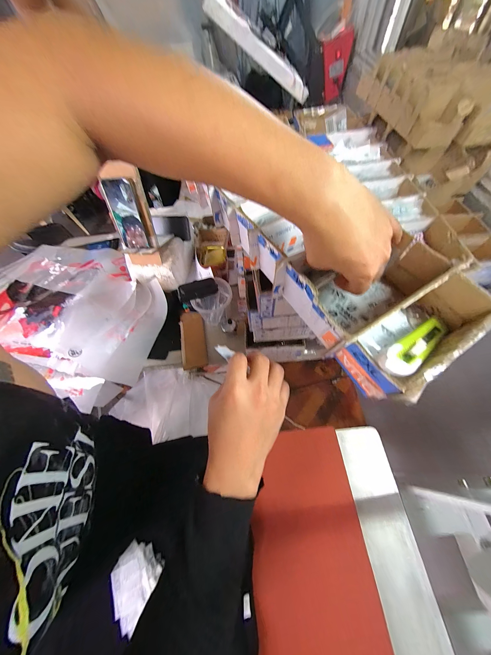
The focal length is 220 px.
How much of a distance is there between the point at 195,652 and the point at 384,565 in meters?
0.30

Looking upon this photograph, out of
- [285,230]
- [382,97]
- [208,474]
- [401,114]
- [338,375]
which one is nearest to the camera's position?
[208,474]

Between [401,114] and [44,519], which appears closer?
[44,519]

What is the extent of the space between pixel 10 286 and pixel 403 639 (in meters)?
1.31

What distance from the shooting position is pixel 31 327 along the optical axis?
62.9 cm

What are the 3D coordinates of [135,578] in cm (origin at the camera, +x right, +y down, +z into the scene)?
(-16.1, 36.7, 32.4)

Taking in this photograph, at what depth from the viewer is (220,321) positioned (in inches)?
26.52

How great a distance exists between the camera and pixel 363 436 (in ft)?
1.38

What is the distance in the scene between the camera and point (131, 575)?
32.7 cm

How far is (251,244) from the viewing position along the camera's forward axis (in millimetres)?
311

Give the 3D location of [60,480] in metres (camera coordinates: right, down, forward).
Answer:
(-0.216, 0.178, 0.257)

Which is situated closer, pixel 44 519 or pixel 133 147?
pixel 133 147

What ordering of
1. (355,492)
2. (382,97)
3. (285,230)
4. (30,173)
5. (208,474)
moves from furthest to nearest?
(382,97)
(355,492)
(285,230)
(208,474)
(30,173)

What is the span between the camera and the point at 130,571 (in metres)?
0.33

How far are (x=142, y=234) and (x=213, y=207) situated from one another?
1.116 ft

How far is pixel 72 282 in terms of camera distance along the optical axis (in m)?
0.73

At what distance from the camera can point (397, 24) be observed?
0.75m

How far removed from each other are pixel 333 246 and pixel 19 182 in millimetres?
244

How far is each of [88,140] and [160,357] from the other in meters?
0.54

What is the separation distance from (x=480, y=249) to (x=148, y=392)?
1.50 m

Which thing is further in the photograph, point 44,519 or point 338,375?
point 338,375

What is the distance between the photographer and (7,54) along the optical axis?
0.448ft

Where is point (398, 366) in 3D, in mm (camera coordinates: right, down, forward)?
(139, 35, 200)
